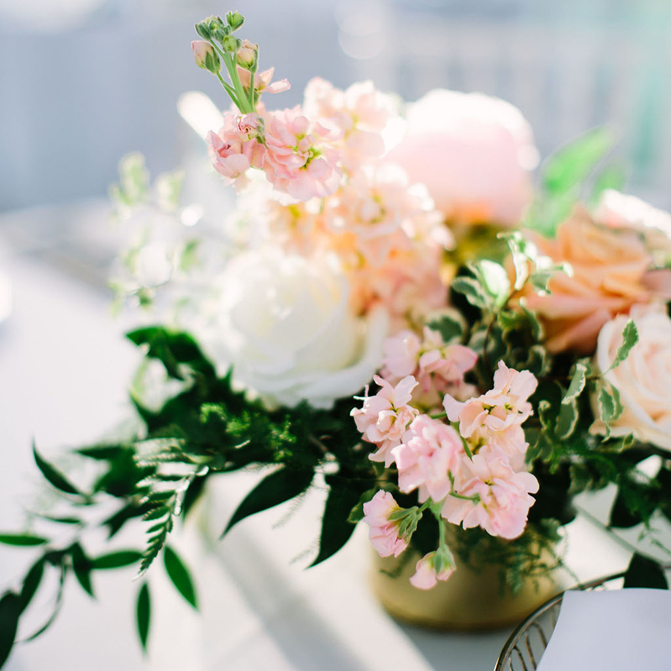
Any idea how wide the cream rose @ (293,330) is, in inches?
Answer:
It's about 3.3 in across.
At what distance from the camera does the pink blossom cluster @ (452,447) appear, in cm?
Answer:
About 41.4 cm from the camera.
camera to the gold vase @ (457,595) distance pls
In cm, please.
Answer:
Close to 53.8 cm.
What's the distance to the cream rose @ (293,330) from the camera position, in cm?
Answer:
51.9 cm, roughly.
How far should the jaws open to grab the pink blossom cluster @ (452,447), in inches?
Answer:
3.4 in, roughly.
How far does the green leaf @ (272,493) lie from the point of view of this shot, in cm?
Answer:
Around 49.7 cm.
